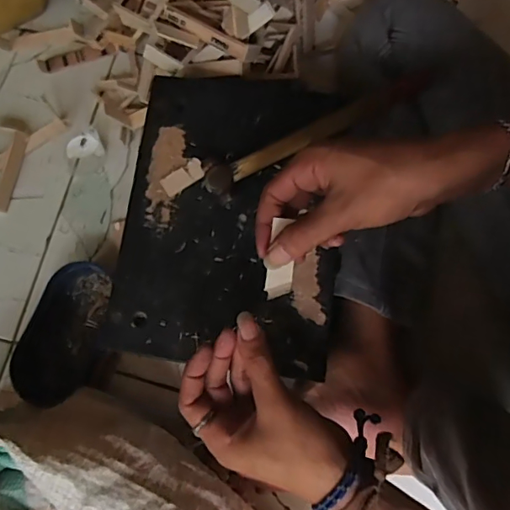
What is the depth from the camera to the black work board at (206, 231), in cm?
47.8
